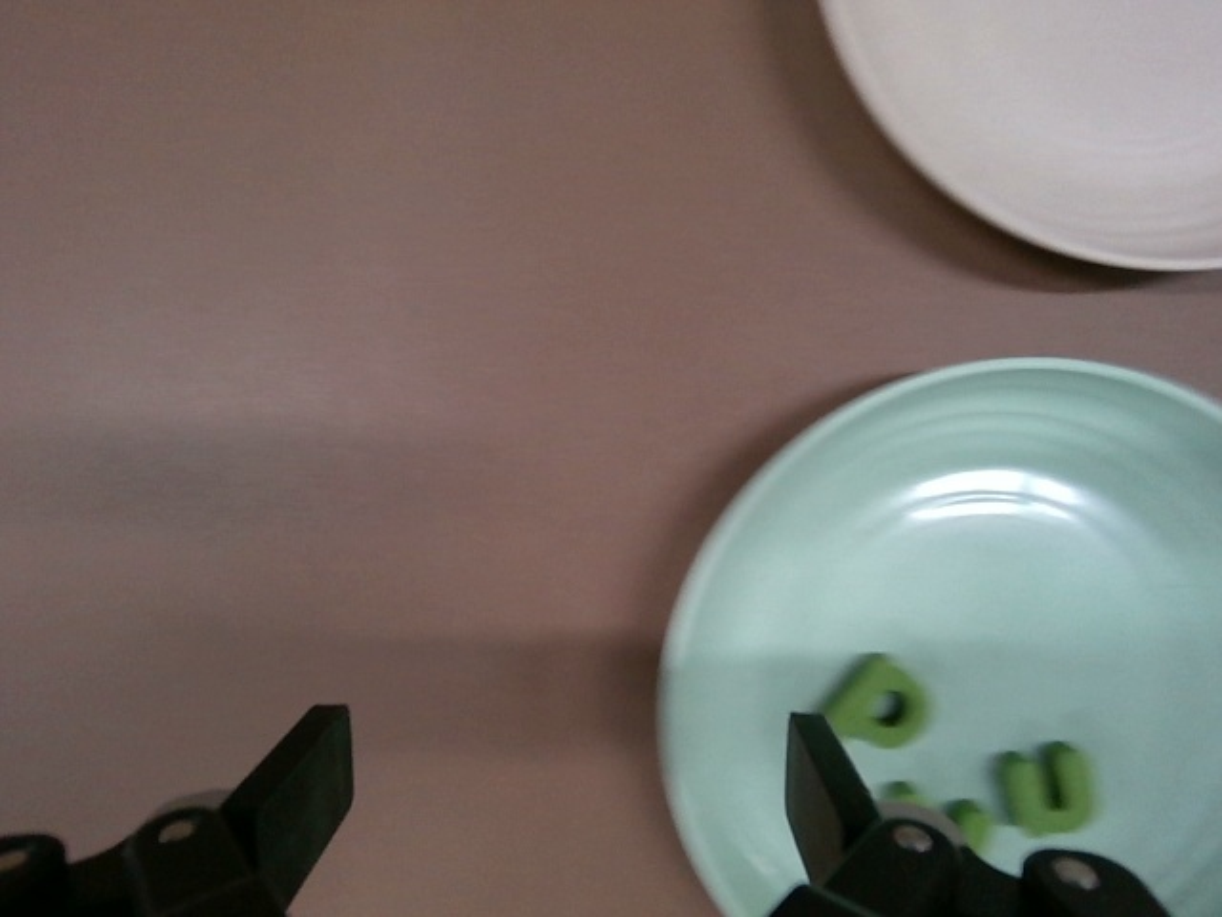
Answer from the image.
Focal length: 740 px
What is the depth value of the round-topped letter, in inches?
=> Its depth is about 9in.
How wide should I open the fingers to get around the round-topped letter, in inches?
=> Close to 1in.
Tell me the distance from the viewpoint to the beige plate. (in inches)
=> I'd estimate 9in.
